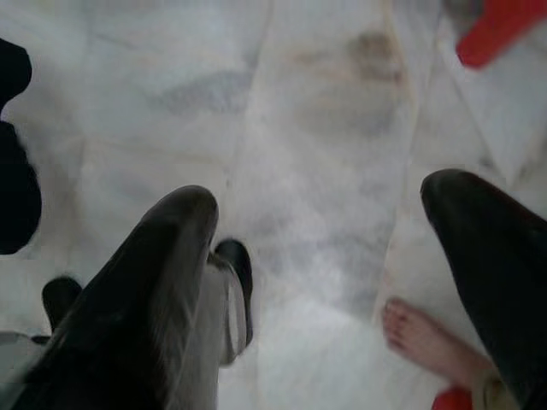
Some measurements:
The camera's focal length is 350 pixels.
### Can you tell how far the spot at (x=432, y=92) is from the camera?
Around 25.2 inches.

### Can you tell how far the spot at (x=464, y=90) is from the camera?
Around 25.4 inches.

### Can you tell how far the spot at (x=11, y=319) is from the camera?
Around 23.6 inches.

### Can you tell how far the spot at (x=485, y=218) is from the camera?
Around 3.0 inches.

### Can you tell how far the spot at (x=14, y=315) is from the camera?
Around 23.6 inches.

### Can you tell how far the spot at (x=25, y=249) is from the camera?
Around 23.5 inches.

